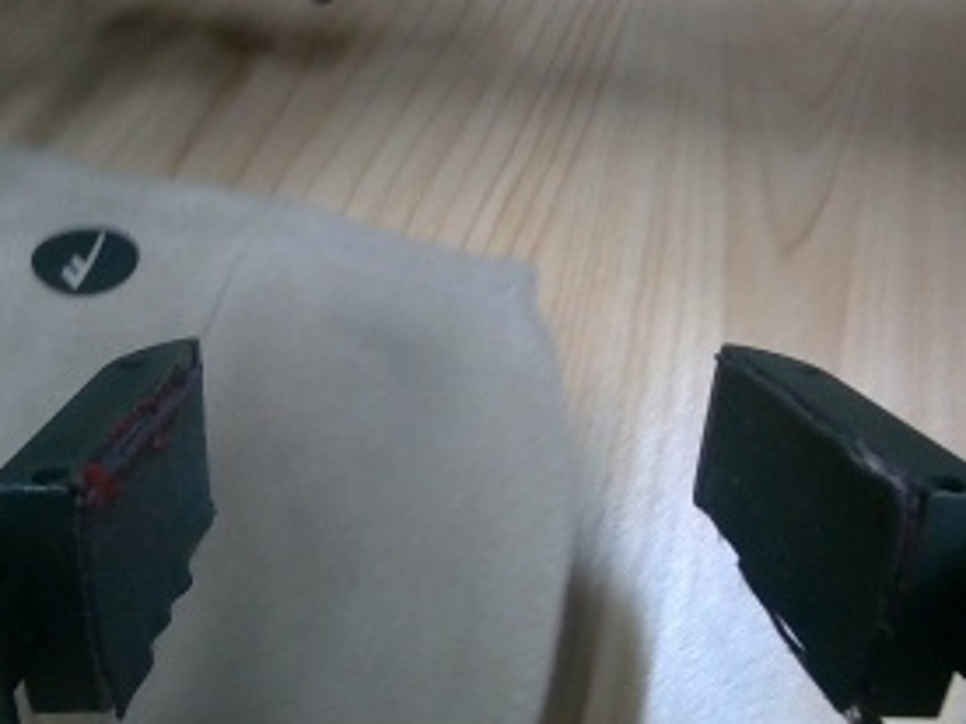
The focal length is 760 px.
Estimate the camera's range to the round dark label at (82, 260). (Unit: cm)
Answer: 13.2 cm
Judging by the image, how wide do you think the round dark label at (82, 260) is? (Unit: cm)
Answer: 1.7 cm
